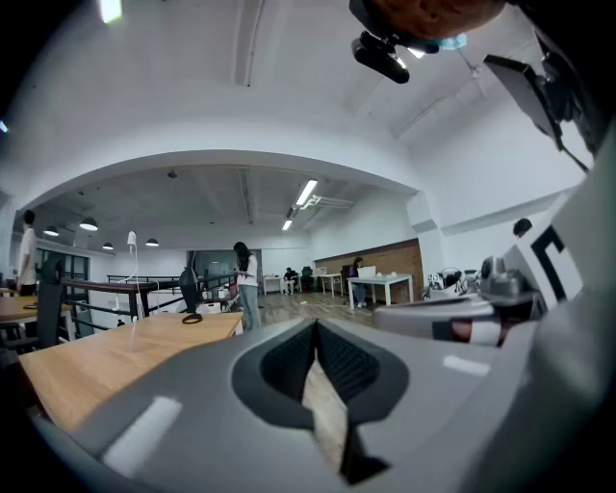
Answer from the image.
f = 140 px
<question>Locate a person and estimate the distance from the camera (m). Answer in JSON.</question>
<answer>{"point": [247, 280], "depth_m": 2.1}</answer>
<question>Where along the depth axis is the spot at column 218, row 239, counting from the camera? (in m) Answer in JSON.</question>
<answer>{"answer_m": 5.4}</answer>
